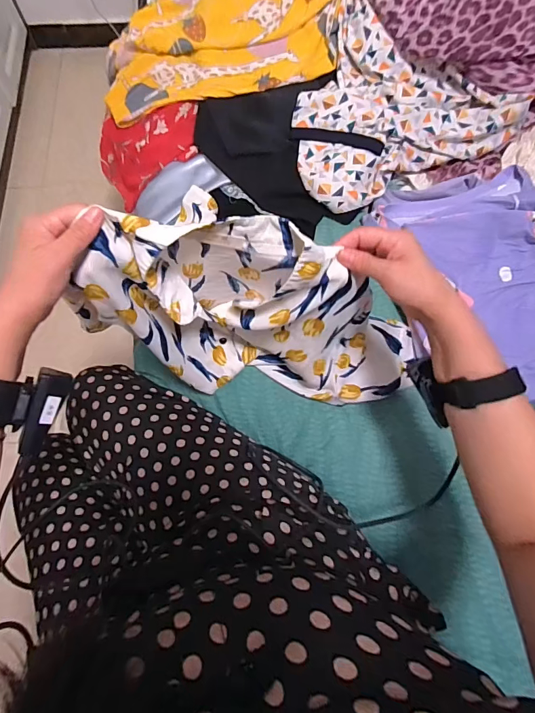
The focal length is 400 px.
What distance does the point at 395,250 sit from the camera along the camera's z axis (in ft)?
1.281

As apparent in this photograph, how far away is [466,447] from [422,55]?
0.578 metres

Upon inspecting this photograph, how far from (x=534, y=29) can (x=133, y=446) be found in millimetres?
819

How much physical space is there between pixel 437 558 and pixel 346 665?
390mm

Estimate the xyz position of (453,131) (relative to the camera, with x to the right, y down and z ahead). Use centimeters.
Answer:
(29.3, -36.5, 62.3)

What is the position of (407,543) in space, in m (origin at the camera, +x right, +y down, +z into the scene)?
(0.172, 0.226, 0.590)

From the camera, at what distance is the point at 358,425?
0.608 meters

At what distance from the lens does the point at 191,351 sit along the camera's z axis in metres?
0.531

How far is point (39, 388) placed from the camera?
337 mm

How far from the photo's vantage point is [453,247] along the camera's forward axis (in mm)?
594

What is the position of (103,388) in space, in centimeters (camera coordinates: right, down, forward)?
(-23.9, 3.9, 57.1)

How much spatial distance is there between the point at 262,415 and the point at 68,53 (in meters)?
1.676

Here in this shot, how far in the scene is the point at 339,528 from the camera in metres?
0.486

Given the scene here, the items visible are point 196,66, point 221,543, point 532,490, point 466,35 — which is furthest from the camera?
point 196,66

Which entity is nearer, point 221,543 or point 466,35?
point 221,543

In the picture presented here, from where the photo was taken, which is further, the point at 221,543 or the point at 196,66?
the point at 196,66

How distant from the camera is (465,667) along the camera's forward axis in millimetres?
258

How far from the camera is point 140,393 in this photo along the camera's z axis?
0.575 metres

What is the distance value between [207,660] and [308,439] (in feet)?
1.187

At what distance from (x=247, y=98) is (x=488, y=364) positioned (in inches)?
22.20

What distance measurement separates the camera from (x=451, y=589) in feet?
1.905

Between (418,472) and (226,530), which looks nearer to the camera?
(226,530)

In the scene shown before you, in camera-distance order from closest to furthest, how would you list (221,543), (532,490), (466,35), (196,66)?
(532,490), (221,543), (466,35), (196,66)
